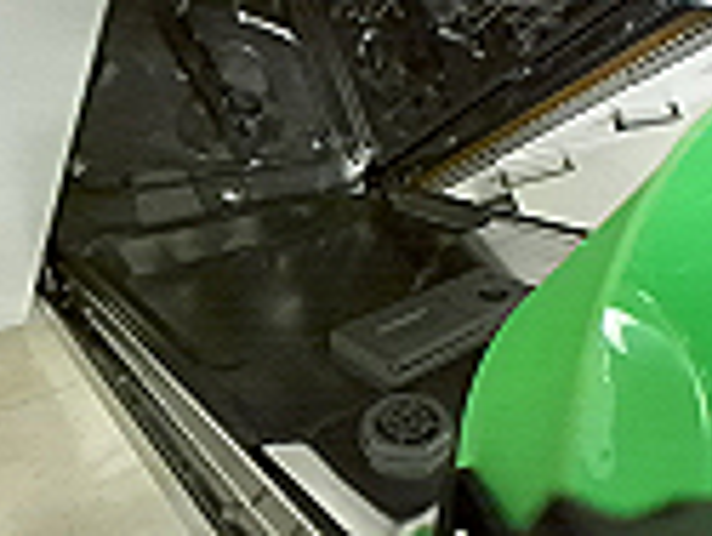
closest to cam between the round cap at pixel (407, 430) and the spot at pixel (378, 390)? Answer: the round cap at pixel (407, 430)
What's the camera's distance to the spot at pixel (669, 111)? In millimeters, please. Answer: around 839 millimeters
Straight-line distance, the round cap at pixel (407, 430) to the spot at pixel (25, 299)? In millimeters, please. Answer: around 526 millimeters
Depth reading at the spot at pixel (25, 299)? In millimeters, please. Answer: around 616 millimeters
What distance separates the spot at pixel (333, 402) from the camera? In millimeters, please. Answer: around 357 millimeters
